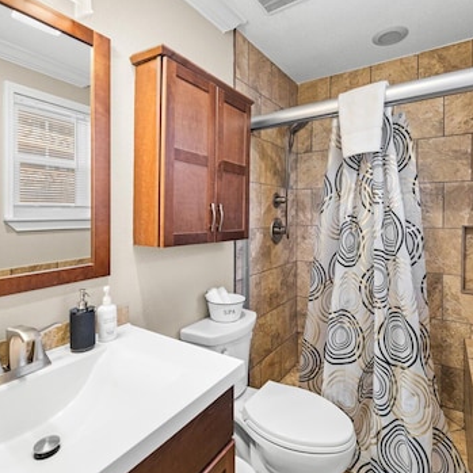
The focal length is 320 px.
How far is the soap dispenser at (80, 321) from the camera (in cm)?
98.8
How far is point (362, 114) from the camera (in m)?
1.58
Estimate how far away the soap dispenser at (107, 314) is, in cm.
106.5
